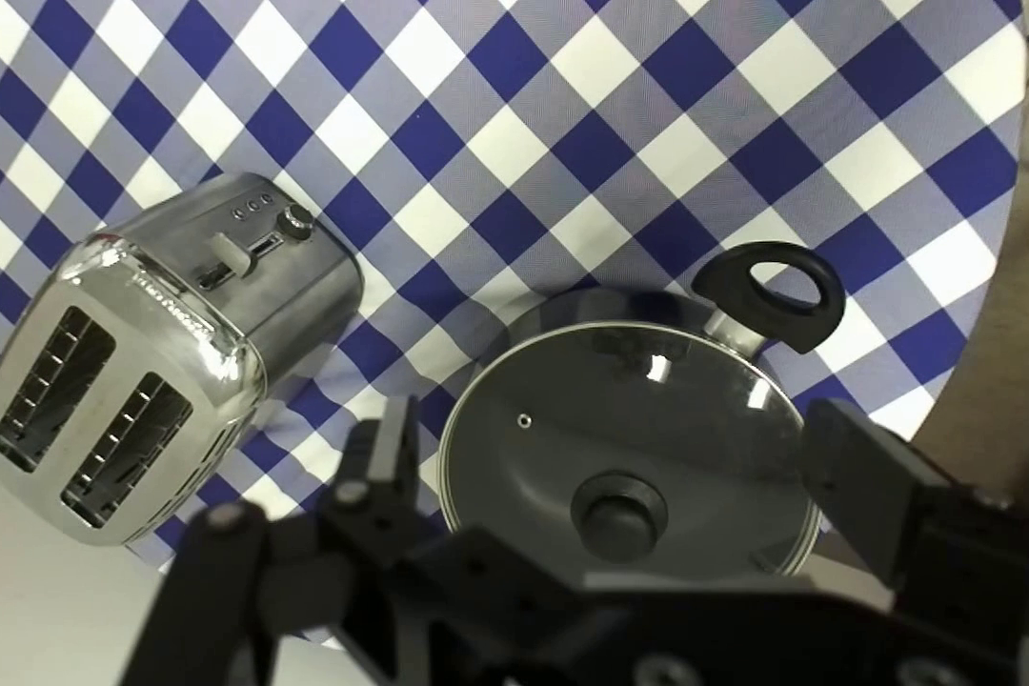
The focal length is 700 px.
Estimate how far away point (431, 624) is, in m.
0.093
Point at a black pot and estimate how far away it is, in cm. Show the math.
Location: (620, 439)
Edges: (448, 420), (795, 409)
Span in the image = sqrt((795 - 448)^2 + (420 - 409)^2) = 347 px
True span: about 21.7 cm
Depth = focal length * true span / span in the image = 700 * 21.7 / 347 = 43.8 cm
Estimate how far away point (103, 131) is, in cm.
56.7
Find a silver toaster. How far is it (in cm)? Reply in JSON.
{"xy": [184, 320], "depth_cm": 40.5}
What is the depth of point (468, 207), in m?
0.523
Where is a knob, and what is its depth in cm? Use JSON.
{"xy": [294, 222], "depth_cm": 51.8}
